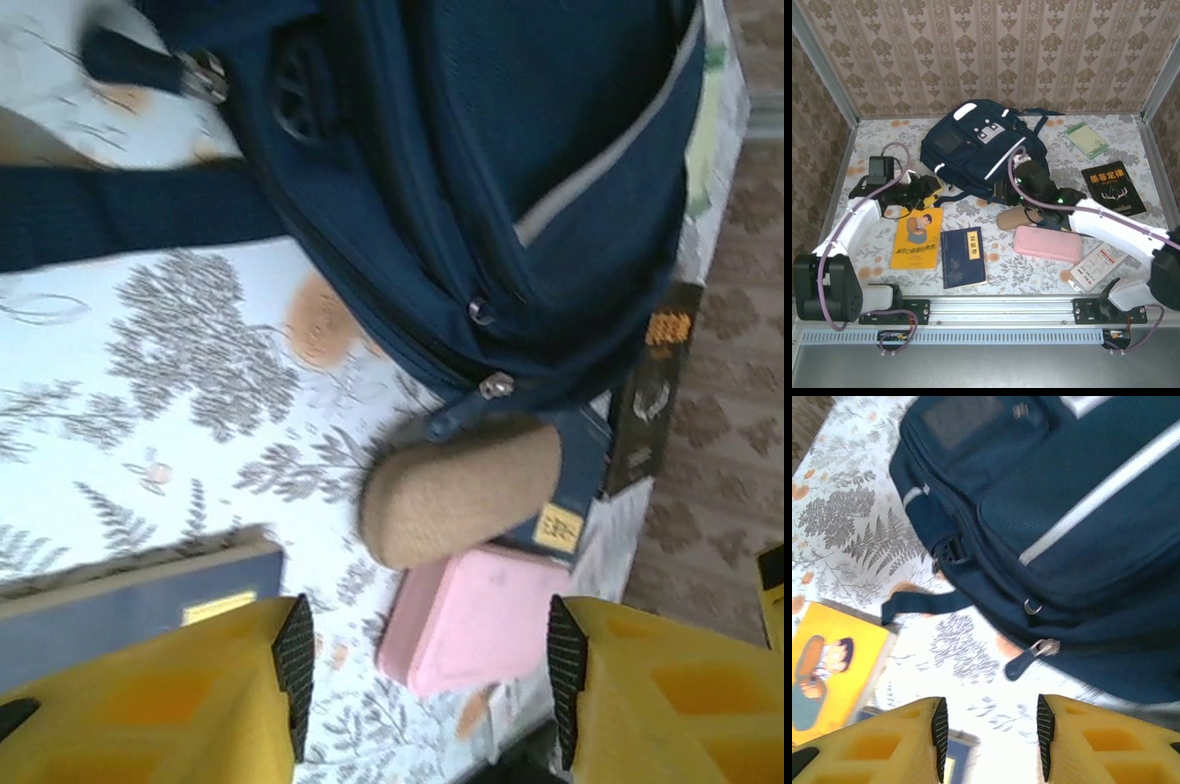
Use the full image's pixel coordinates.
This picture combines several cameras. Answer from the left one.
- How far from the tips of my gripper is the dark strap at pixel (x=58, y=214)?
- Around 146mm
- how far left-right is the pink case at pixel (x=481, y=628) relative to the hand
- Right by 35mm
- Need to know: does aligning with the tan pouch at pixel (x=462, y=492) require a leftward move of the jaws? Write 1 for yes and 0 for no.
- 0
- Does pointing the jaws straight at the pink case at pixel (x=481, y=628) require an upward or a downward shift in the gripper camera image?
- Down
